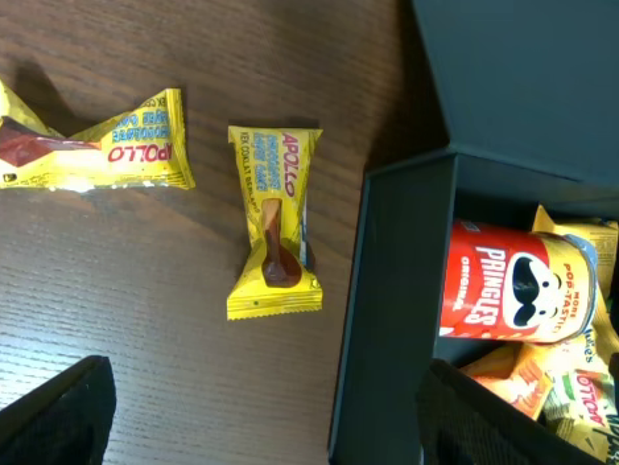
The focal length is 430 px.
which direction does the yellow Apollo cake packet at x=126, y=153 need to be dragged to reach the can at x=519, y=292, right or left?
right
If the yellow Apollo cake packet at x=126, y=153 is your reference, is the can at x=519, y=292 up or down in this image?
down
